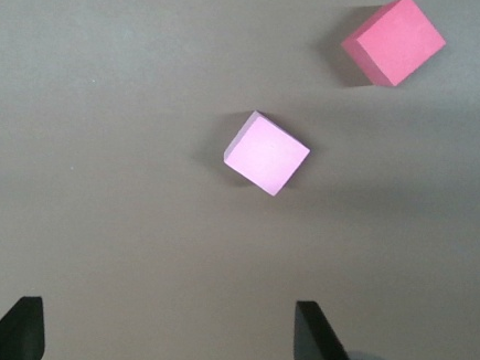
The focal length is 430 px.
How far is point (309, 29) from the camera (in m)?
0.464
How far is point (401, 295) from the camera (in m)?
0.513
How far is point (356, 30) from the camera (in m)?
0.450
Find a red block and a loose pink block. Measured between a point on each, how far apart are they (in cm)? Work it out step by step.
Red block: at (395, 40), depth: about 40.2 cm
Loose pink block: at (266, 152), depth: about 43.4 cm
Gap in the image plane: about 15.8 cm
Depth gap = 43.4 - 40.2 = 3.2 cm
Total distance = sqrt(gap in the image plane^2 + depth gap^2) = sqrt(15.8^2 + 3.2^2) = 16.1 cm
